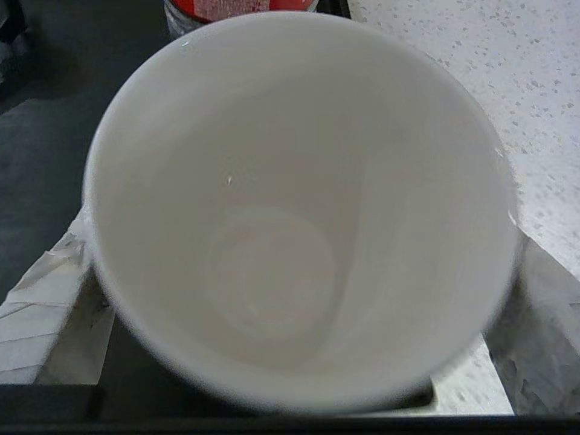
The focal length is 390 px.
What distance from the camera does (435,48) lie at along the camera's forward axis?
22.8 cm

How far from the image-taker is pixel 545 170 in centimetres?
21.0

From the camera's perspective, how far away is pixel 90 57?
195 millimetres

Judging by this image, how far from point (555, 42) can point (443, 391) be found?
21.4 centimetres

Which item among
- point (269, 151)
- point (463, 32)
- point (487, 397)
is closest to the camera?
point (269, 151)

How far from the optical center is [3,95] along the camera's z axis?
0.183m

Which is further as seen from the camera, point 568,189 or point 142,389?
point 568,189

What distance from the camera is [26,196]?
0.170 m

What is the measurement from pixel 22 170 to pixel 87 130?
35 mm

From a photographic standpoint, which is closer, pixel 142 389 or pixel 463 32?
pixel 142 389

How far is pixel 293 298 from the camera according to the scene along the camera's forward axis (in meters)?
0.137

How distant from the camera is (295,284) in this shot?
13.9 cm

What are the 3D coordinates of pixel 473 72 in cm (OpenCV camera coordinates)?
(10.3, -8.2, 22.6)

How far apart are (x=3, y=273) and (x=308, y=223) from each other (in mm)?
134

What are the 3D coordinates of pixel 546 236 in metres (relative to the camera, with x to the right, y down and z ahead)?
(0.124, 0.009, 0.198)

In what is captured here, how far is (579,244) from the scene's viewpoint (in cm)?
19.8

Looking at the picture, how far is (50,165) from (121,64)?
0.065 metres
